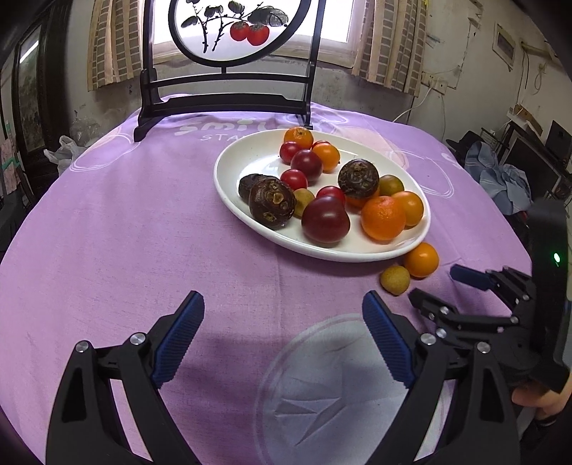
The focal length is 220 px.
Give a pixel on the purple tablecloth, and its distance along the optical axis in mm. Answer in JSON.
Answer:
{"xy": [125, 233], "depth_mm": 186}

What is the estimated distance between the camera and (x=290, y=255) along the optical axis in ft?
0.634

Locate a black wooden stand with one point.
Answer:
(228, 93)

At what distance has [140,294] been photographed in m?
0.148

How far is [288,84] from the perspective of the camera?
860 mm

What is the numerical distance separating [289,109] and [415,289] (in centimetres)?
39.4

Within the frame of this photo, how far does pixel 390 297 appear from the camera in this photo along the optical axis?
0.174 meters

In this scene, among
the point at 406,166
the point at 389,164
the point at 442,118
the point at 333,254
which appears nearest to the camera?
the point at 333,254

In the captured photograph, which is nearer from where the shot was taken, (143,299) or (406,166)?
(143,299)

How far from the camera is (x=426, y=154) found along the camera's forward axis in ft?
1.303

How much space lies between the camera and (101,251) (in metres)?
0.166

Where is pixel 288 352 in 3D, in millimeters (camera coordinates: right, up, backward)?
(4, -81, -138)

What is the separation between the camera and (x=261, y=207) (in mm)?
182

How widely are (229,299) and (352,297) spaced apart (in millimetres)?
99

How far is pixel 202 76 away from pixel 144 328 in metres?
0.437

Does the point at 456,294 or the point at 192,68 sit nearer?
the point at 456,294

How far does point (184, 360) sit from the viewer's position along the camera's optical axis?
4.85 inches

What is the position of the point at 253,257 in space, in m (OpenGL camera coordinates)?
(-0.025, -0.019, -0.188)

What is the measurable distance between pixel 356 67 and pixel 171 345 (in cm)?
105.0
